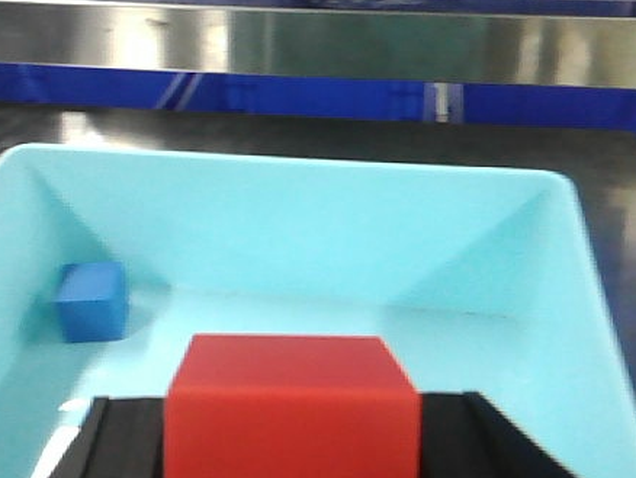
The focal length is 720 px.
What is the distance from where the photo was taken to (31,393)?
390mm

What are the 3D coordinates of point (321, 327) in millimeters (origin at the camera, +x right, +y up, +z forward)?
(2, -53, 432)

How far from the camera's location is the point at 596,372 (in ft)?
0.969

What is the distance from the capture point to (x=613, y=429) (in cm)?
27.1

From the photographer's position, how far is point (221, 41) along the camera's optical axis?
0.607 m

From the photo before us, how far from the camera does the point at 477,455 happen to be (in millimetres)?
91

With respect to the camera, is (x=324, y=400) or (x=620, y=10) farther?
(x=620, y=10)

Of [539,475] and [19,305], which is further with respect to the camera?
[19,305]

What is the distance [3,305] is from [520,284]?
0.966 feet

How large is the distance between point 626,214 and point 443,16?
203mm

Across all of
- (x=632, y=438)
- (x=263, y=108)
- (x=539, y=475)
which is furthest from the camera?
(x=263, y=108)

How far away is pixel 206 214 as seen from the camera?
42.6 cm

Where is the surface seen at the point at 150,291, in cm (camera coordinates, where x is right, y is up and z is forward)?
(-10.8, -3.4, 45.6)

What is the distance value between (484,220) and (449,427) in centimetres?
32.2

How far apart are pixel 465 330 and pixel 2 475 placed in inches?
10.44

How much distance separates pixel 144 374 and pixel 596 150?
16.14 inches

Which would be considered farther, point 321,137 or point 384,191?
point 321,137

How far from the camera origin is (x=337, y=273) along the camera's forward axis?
44.0 centimetres

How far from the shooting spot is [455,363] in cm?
41.2

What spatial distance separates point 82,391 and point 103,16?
1.161ft

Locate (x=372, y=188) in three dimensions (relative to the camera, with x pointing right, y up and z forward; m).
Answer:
(0.030, 0.029, 0.403)

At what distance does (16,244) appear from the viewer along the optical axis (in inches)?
15.95

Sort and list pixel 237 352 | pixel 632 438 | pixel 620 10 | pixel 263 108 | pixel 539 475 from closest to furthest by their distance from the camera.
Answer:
1. pixel 539 475
2. pixel 237 352
3. pixel 632 438
4. pixel 620 10
5. pixel 263 108
